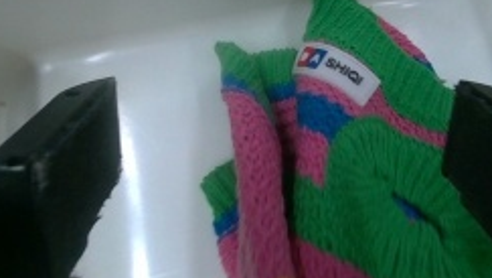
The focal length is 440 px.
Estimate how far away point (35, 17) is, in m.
0.18
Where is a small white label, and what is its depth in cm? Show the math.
Location: (326, 63)
Edges: (301, 53), (373, 89)
Apparent span = sqrt((373 - 301)^2 + (89 - 53)^2) = 80 px
Real span ≈ 2.9 cm
Distance = focal length * real span / apparent span = 440 * 2.9 / 80 = 15.9 cm
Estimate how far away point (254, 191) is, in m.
0.13
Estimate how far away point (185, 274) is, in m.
0.17
